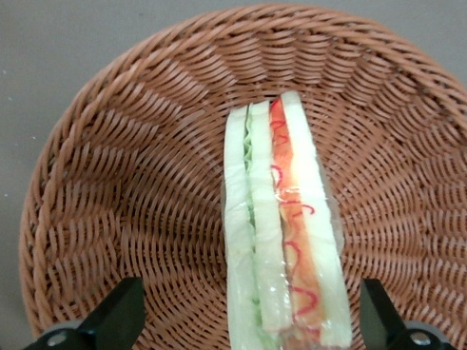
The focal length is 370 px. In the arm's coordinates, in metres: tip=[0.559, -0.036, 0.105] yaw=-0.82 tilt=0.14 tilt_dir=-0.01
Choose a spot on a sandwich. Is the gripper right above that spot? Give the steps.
Sandwich: at (280, 238)
Where the gripper would land: (254, 284)
Error right in the image ≈ 0.012 m
Error up in the image ≈ 0.020 m
Image right, in the arm's axes = (cos(yaw), sin(yaw)) = (cos(-0.82), sin(-0.82)) = (0.682, -0.731)
Image up, in the arm's axes = (-sin(yaw), cos(yaw)) = (0.731, 0.682)
Move = error right * image right + error up * image up = 0.012 * (0.682, -0.731) + 0.020 * (0.731, 0.682) = (0.023, 0.005) m
Goal = tip + move = (0.559, -0.036) + (0.023, 0.005) = (0.582, -0.031) m
Length of the move = sqrt(0.023^2 + 0.005^2) = 0.024 m
Lined up (within 0.02 m)? 0.024 >= 0.02, so no
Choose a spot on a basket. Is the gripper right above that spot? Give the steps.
Basket: at (118, 171)
Where the gripper would land: (254, 284)
Error right in the image ≈ -0.085 m
Error up in the image ≈ 0.047 m
Image right, in the arm's axes = (cos(yaw), sin(yaw)) = (cos(-0.82), sin(-0.82)) = (0.682, -0.731)
Image up, in the arm's axes = (-sin(yaw), cos(yaw)) = (0.731, 0.682)
Move = error right * image right + error up * image up = -0.085 * (0.682, -0.731) + 0.047 * (0.731, 0.682) = (-0.024, 0.094) m
Goal = tip + move = (0.559, -0.036) + (-0.024, 0.094) = (0.535, 0.058) m
Length of the move = sqrt((-0.024)^2 + 0.094^2) = 0.097 m
Lined up (within 0.02 m)? 0.097 >= 0.02, so no
